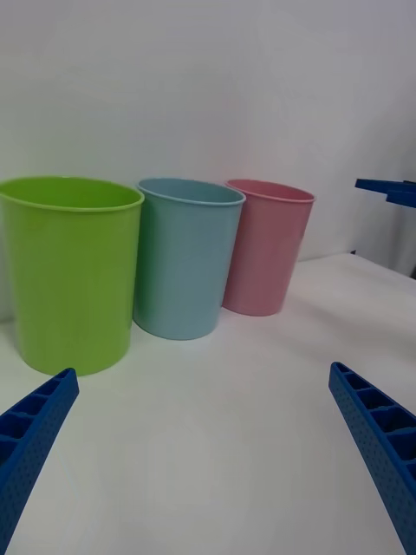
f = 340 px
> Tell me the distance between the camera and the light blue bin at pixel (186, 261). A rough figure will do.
about 476 millimetres
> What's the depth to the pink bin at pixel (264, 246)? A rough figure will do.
about 571 millimetres
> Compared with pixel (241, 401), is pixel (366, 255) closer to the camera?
no
